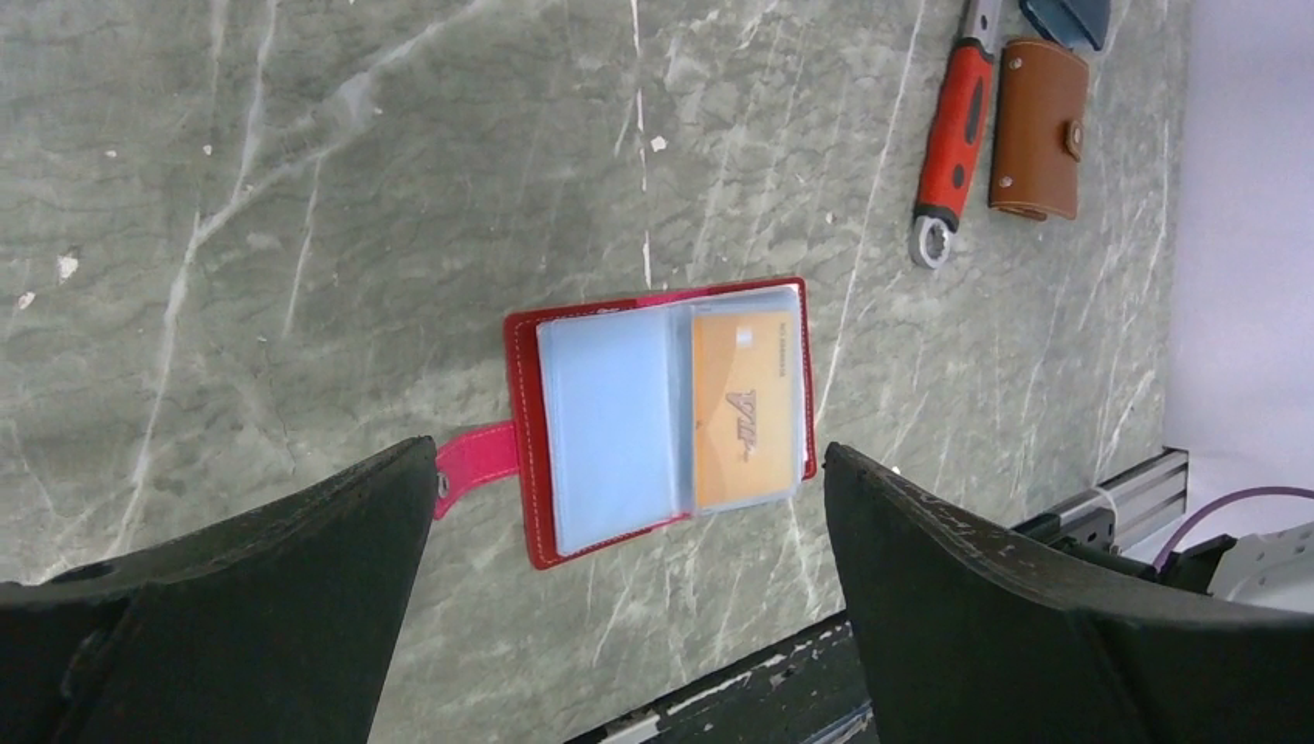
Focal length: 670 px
Measured from the camera, is the red card holder near (495, 453) farther or closer than the red-handled wrench near (964, 92)?

closer

Direction check: does moving the brown wallet near (1042, 70) to the tan-orange credit card near (746, 450) mean going left or right in the image?

left

State whether the brown wallet near (1042, 70) lies to the right or left of the red card holder near (495, 453) as seen in the image.

right

Seen in the photo, is the red-handled wrench near (964, 92) positioned left or right of the red card holder near (495, 453)?

right

The red card holder near (495, 453) stays where it is. Does the brown wallet near (1042, 70) need to move up or down in the image to get there?

down

Which vertical direction in the image is the red-handled wrench near (964, 92) from the red card holder near (495, 453)? Answer up or down.

up

